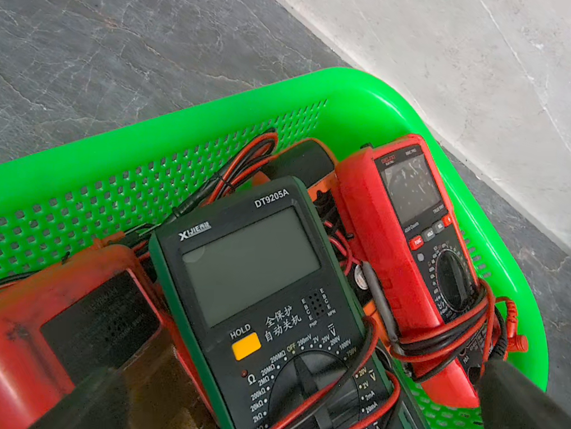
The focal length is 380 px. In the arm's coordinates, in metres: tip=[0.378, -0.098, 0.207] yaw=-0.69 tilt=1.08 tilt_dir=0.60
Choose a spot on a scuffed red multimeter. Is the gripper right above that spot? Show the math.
Scuffed red multimeter: at (392, 199)
Where the gripper would land: (208, 402)
Offset right in the picture ≈ 0.107 m
Offset up in the picture ≈ 0.113 m
Picture right, in the arm's axes = (cos(yaw), sin(yaw)) = (cos(-0.69), sin(-0.69)) = (0.771, -0.637)
Picture up, in the arm's axes = (-sin(yaw), cos(yaw)) = (0.637, 0.771)
Move = offset right × picture right + offset up × picture up = 0.107 × (0.771, -0.637) + 0.113 × (0.637, 0.771) = (0.154, 0.019) m
New position = tip + move = (0.378, -0.098) + (0.154, 0.019) = (0.532, -0.079) m
Length of the move = √(0.154² + 0.019²) = 0.155 m
Lined up (within 0.02 m)? 0.155 ≥ 0.02, so no
